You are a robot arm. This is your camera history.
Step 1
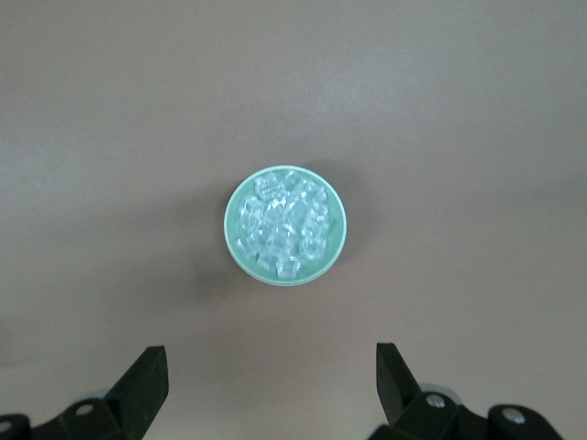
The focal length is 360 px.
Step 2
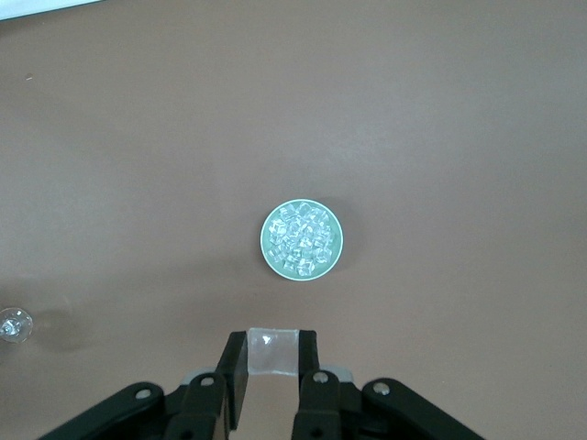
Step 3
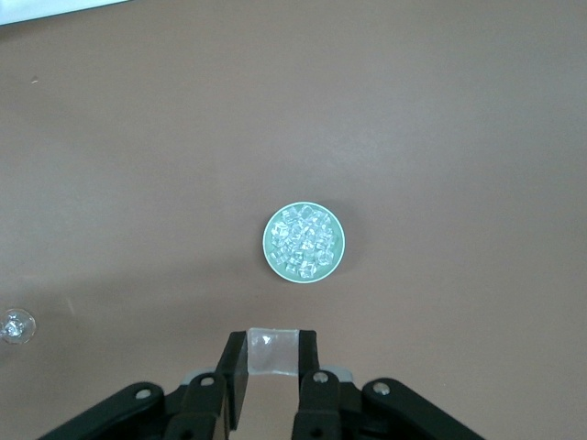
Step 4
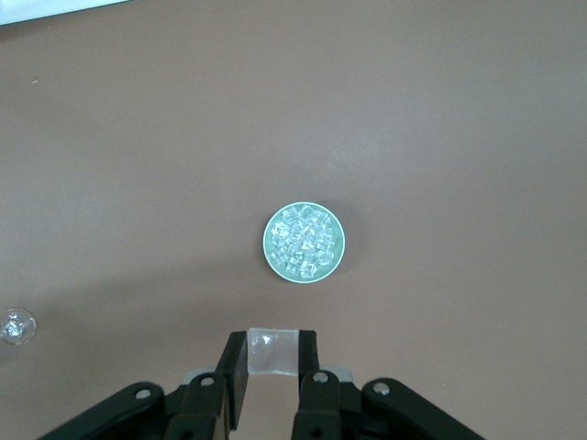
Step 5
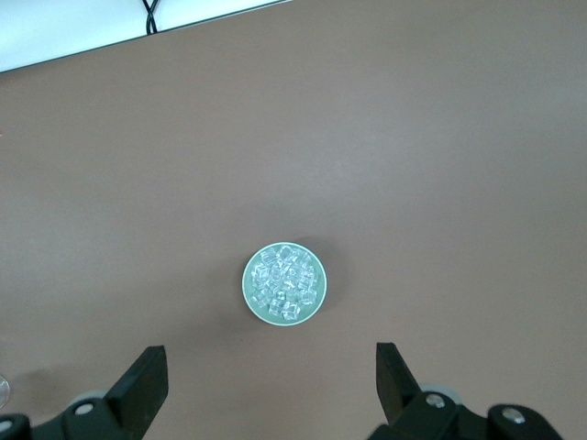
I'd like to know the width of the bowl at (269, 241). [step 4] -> To fit around the bowl at (269, 241), the fingers should spread 135 millimetres.
